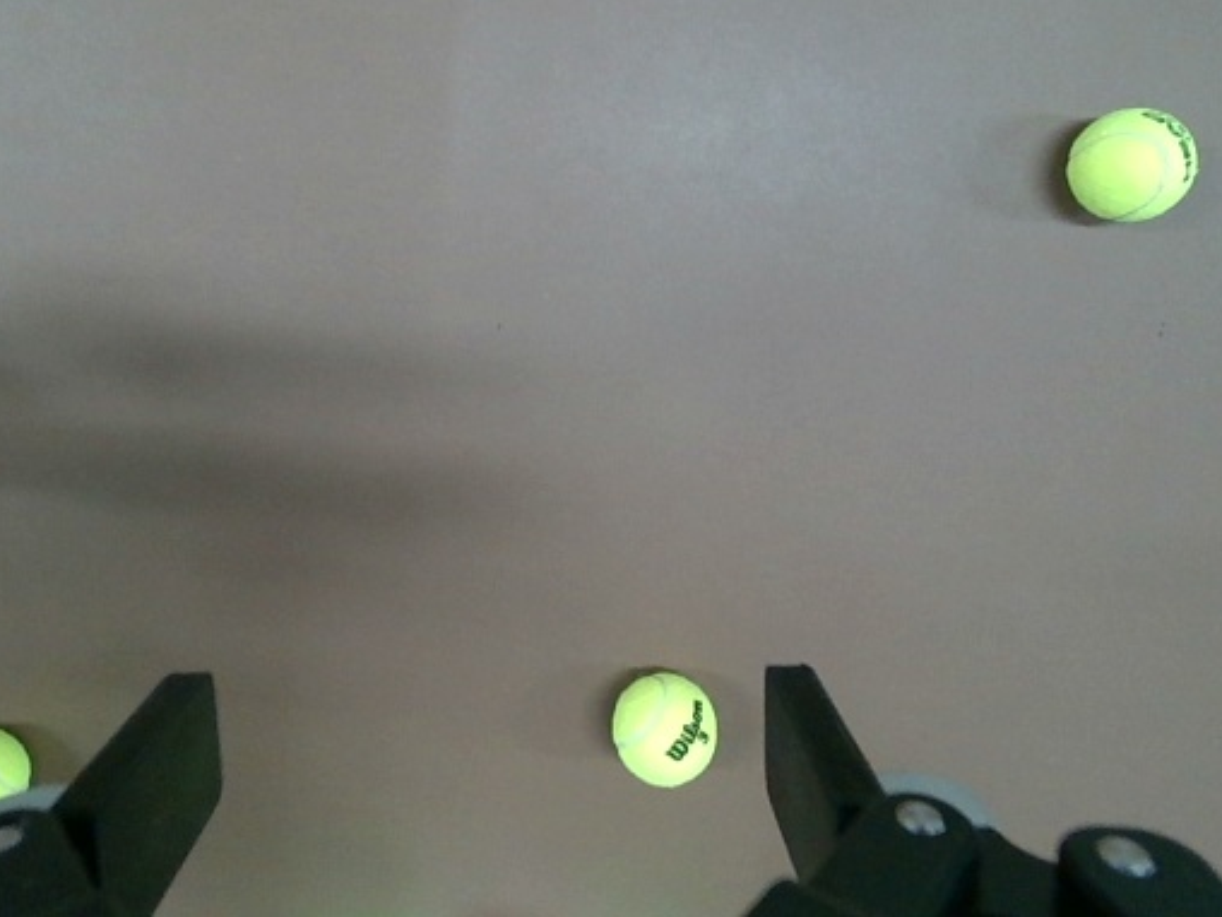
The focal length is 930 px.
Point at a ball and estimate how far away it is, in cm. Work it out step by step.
Location: (1134, 160)
Edges: (1132, 109), (1132, 220)
Span in the image = 220 − 109 = 111 px
True span ≈ 6.4 cm
Distance = focal length × true span ÷ span in the image = 930 × 6.4 ÷ 111 = 53.6 cm
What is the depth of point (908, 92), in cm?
58.3
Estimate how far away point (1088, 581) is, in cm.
63.0
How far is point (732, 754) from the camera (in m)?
0.650
